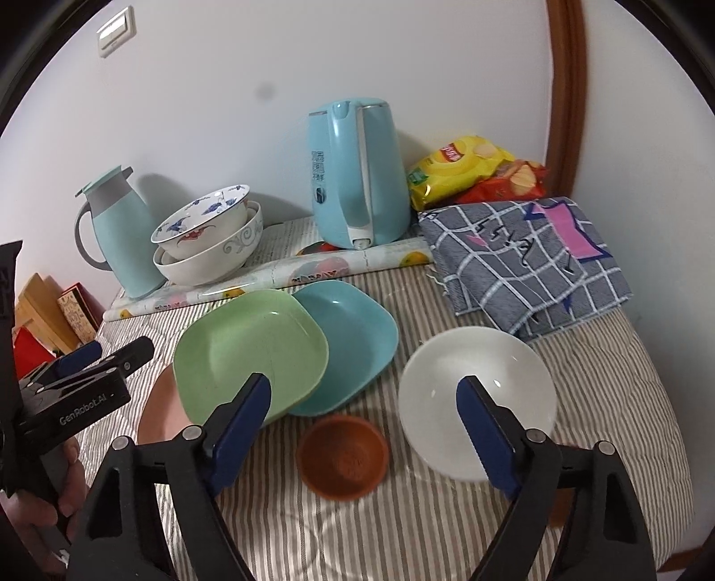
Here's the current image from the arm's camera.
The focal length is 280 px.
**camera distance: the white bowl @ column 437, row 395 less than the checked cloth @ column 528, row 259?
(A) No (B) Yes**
(B)

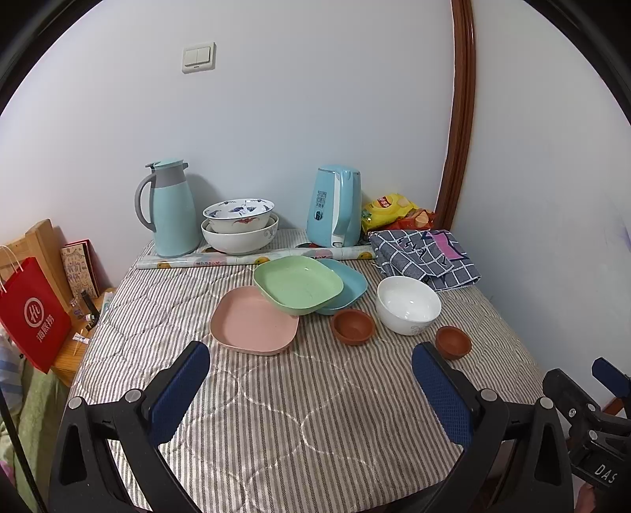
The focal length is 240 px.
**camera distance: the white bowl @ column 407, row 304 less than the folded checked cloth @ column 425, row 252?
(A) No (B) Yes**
(B)

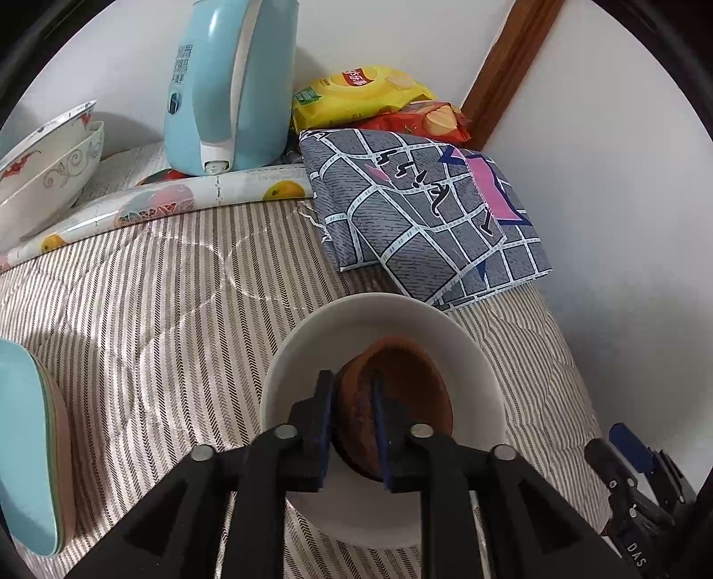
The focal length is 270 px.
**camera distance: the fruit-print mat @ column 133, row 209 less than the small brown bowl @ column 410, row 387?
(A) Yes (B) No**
(B)

